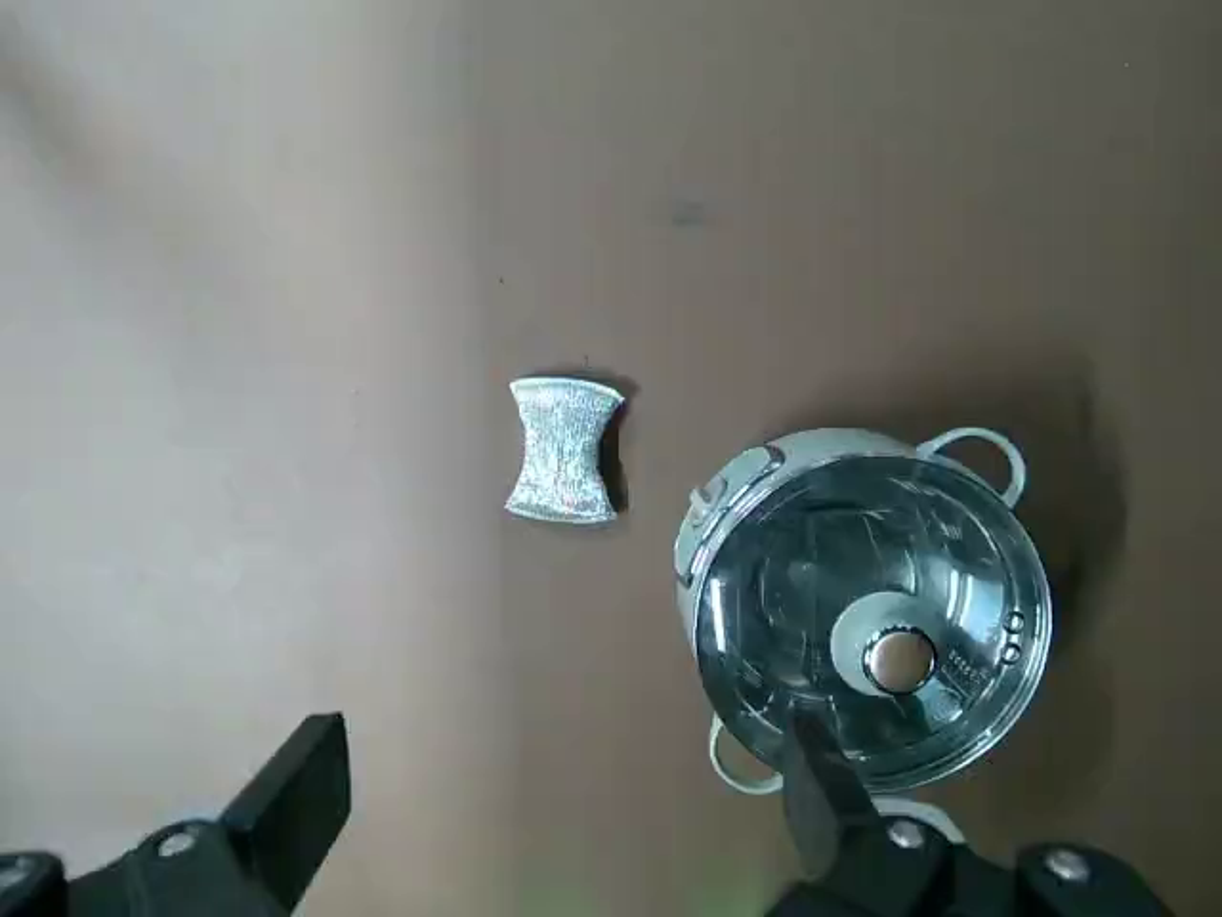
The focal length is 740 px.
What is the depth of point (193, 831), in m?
0.100
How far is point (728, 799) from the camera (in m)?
0.661
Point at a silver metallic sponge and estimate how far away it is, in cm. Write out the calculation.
Location: (566, 411)
Edge pixels: (558, 520), (567, 379)
Size in the image = √((567 − 558)² + (520 − 379)²) = 141 px
Real size ≈ 11.7 cm
Distance from the camera = focal length × real size / size in the image = 740 × 11.7 / 141 = 61.4 cm
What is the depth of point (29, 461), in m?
0.643
